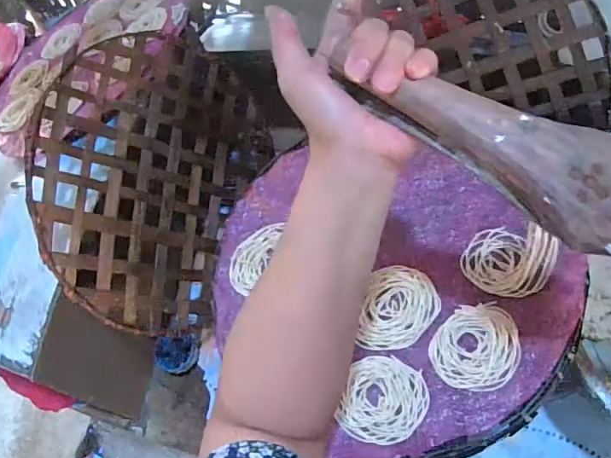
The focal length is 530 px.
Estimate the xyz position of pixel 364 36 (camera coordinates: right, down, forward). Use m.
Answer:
(0.031, -0.110, 0.283)

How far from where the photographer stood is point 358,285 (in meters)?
0.32

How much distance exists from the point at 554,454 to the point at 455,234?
310mm

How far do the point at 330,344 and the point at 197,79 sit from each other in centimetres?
50.0

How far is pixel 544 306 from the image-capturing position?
1.384 feet

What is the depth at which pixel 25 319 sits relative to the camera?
53.5cm

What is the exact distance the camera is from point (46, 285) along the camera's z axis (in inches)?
21.66

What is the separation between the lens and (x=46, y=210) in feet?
1.72

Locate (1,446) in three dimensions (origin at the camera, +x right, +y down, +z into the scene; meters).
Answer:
(-0.860, 0.571, 1.172)

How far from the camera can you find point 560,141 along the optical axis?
25.8 cm

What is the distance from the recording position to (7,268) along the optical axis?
58.2cm

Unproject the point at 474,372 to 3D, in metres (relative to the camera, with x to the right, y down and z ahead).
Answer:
(0.139, 0.120, 0.410)

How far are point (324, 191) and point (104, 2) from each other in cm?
71.5

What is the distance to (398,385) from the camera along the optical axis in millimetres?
425

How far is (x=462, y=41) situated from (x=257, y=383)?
52.1 cm

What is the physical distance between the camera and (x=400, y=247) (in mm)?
492

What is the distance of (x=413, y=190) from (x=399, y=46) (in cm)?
24.8
